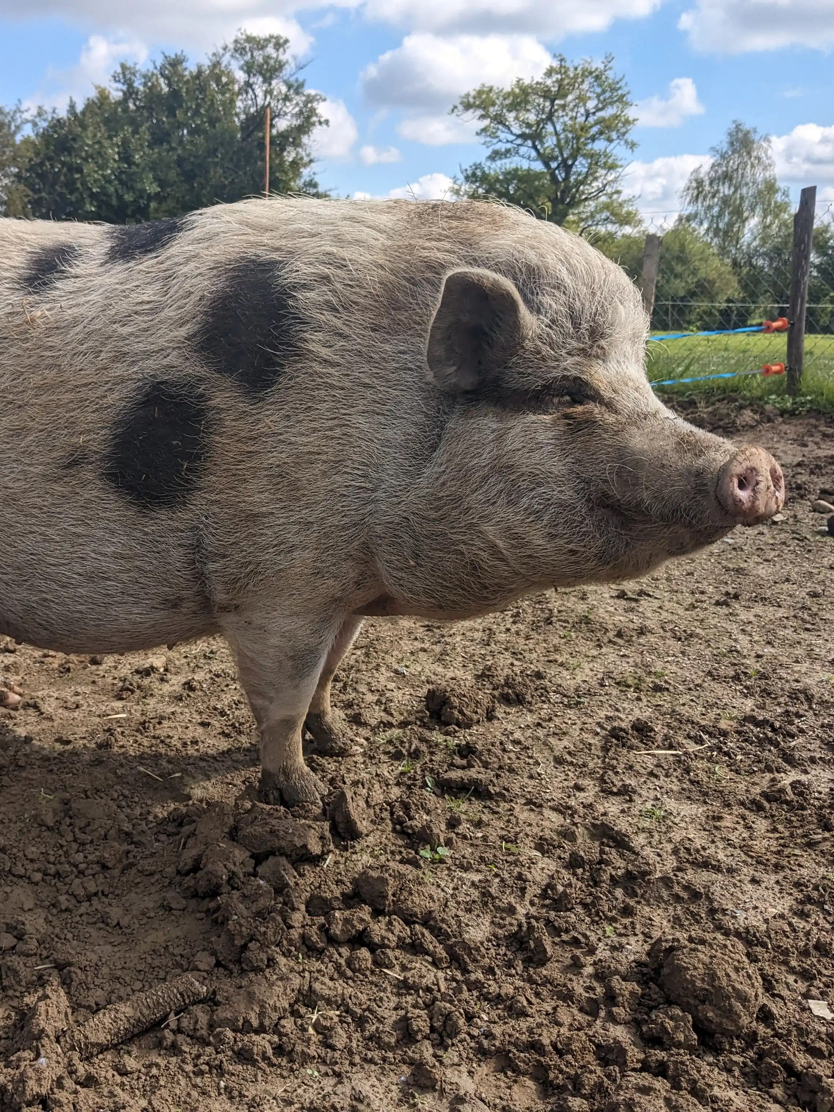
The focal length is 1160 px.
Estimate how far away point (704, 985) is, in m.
0.820
